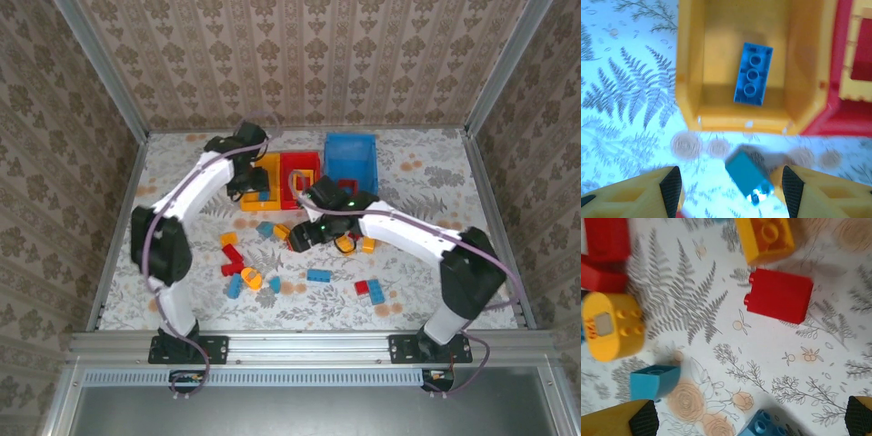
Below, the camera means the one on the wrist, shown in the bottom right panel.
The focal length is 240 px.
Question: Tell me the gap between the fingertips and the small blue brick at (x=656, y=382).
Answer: 133 mm

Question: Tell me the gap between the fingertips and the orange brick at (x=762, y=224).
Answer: 128 mm

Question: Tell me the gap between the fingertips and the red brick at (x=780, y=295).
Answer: 89 mm

